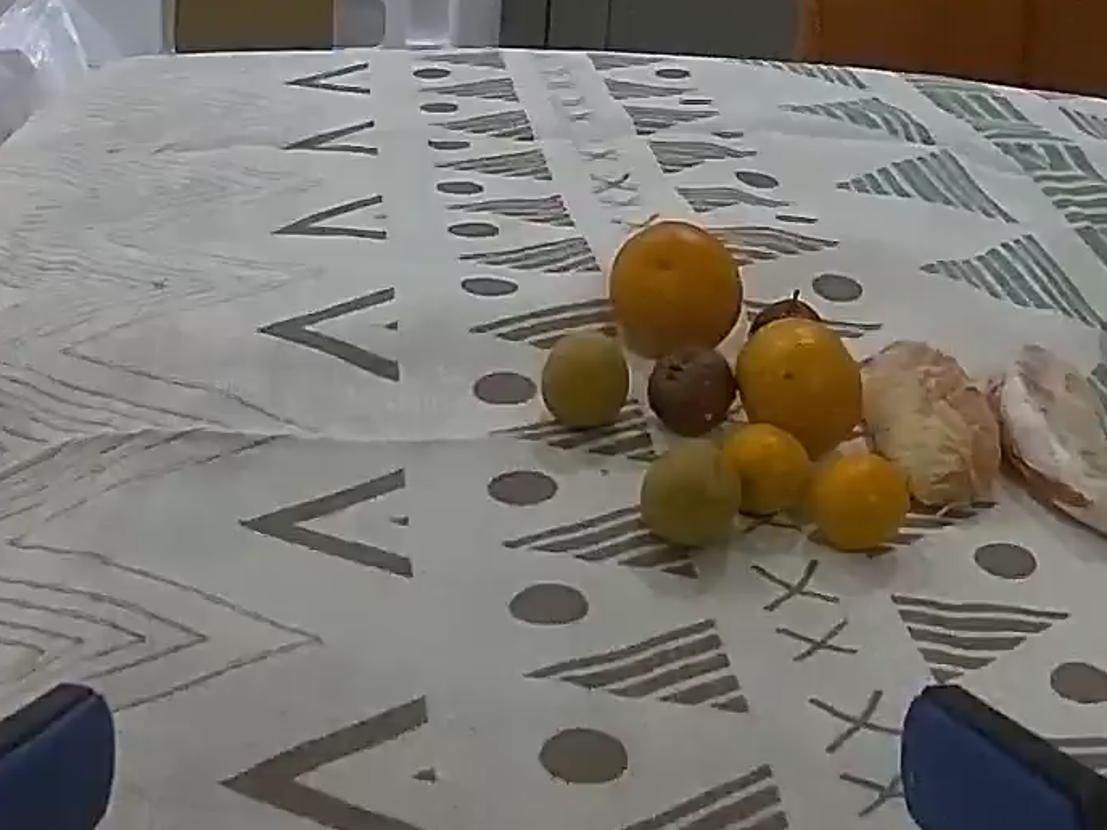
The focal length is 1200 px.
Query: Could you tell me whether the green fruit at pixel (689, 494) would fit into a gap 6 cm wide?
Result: Yes.
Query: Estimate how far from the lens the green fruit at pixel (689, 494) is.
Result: Approximately 0.302 m.
